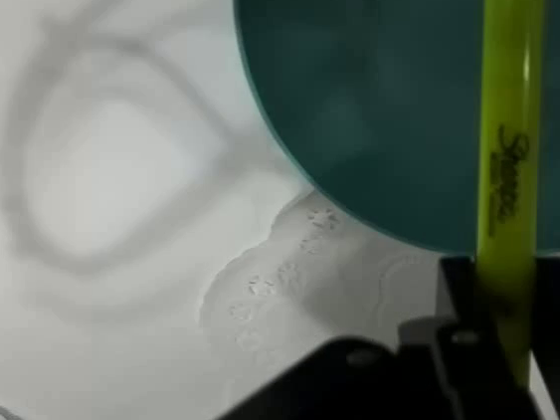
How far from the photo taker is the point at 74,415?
393 mm

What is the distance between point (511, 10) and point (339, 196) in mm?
116

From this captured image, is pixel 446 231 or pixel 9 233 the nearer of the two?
pixel 446 231

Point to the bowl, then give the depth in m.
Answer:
[372, 65], 0.285 m

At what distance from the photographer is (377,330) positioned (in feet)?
1.170

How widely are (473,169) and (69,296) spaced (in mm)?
196

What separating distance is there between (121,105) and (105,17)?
0.035 m

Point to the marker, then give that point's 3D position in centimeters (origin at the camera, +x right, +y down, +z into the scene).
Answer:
(514, 75), at (4.7, -2.7, 14.3)

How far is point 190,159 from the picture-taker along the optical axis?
31.5 centimetres

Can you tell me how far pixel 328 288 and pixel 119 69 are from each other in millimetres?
134

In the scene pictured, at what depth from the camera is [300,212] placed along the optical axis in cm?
32.5

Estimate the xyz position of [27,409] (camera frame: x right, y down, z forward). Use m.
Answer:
(-0.128, 0.103, 0.391)

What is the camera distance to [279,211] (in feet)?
1.068

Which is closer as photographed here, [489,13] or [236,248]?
[489,13]

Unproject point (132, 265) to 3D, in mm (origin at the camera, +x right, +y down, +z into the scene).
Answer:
(-66, 25, 344)

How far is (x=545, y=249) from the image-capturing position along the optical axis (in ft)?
0.890

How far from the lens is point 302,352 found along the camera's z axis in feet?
1.197

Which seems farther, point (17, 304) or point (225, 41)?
point (17, 304)

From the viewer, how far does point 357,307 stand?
0.350 m
